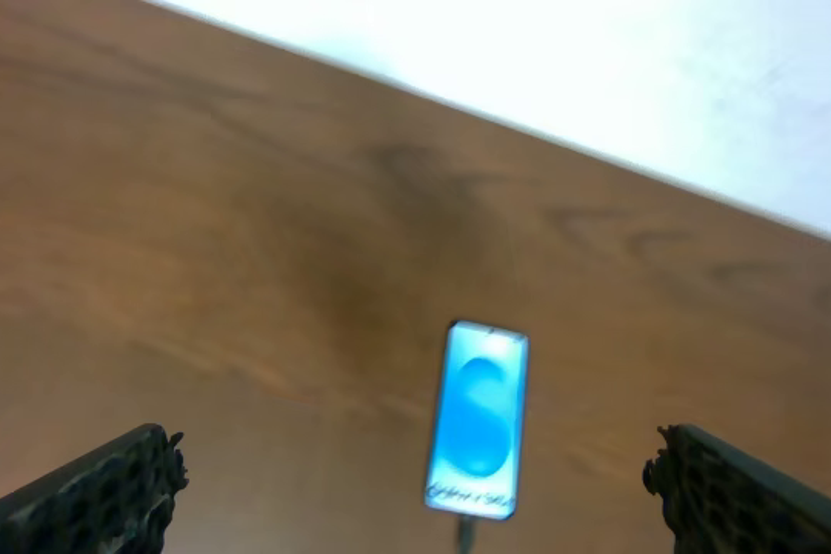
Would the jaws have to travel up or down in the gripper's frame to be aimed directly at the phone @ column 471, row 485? You'd move down.
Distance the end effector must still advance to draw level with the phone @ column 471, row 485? Estimated 22.2 cm.
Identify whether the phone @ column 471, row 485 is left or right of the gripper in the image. Looks like right.
